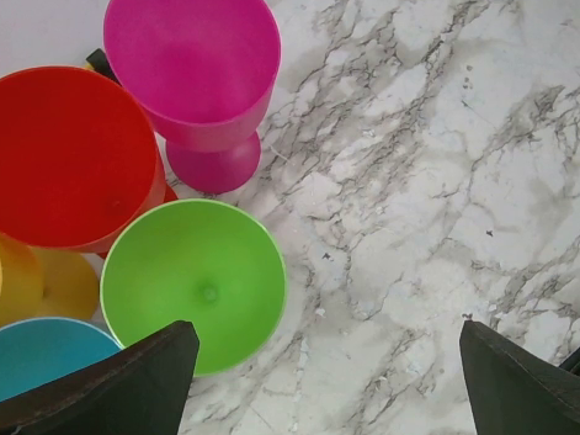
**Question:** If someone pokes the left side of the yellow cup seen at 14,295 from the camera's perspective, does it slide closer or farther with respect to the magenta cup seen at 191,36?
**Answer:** Closer.

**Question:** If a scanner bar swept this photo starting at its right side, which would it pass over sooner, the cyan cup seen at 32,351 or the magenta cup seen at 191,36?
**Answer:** The magenta cup.

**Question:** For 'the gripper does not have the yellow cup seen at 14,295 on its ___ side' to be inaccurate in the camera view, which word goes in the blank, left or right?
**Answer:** Left.

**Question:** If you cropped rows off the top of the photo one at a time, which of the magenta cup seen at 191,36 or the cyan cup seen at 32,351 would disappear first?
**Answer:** The magenta cup.

